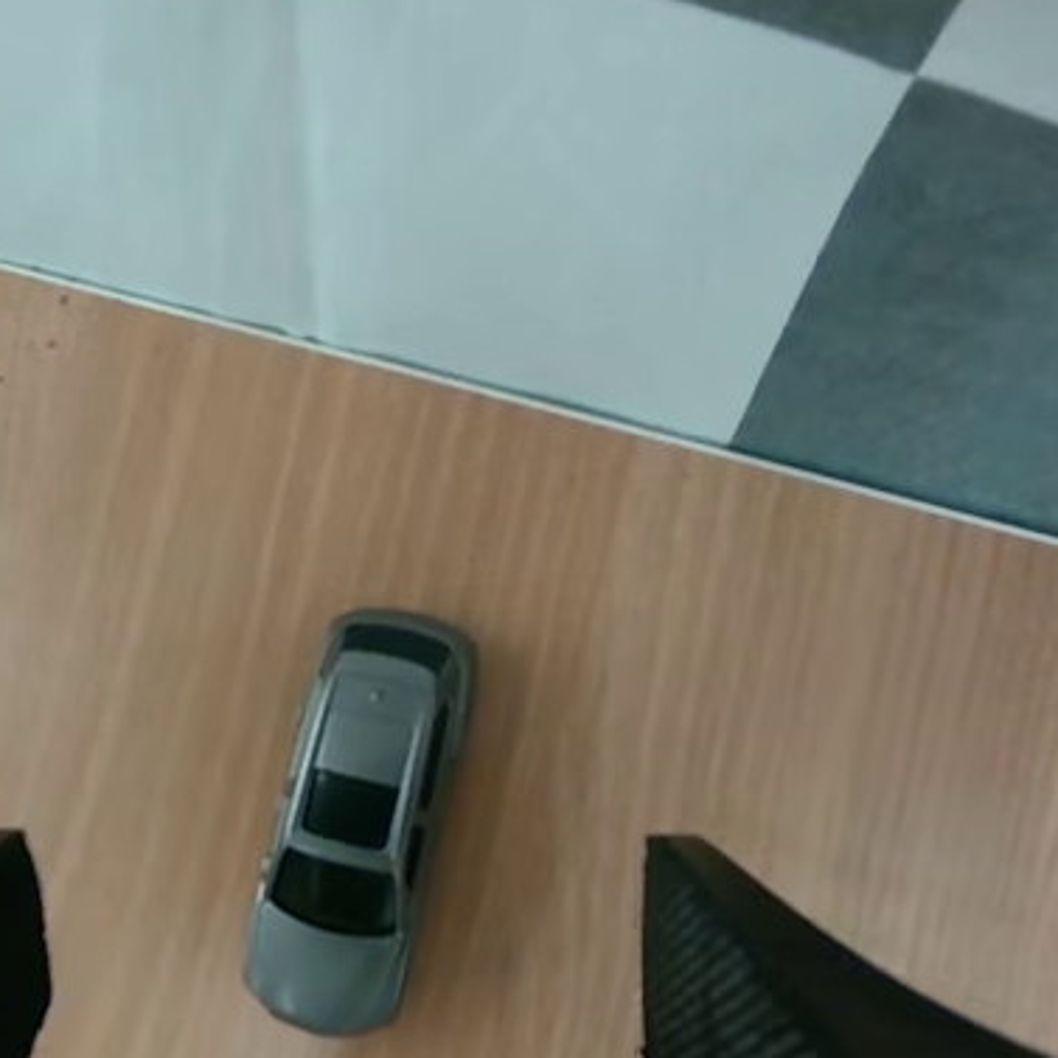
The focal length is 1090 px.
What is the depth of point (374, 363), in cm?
19.2
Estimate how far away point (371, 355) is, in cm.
19.4
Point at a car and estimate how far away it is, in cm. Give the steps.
Location: (340, 885)
Edge pixels: (311, 1032), (406, 613)
Size in pixels = √((406 − 311)² + (1032 − 613)²) = 430 px
Actual size ≈ 6.6 cm
Depth = focal length × actual size / size in pixels = 1090 × 6.6 / 430 = 16.7 cm
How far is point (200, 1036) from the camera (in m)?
0.181
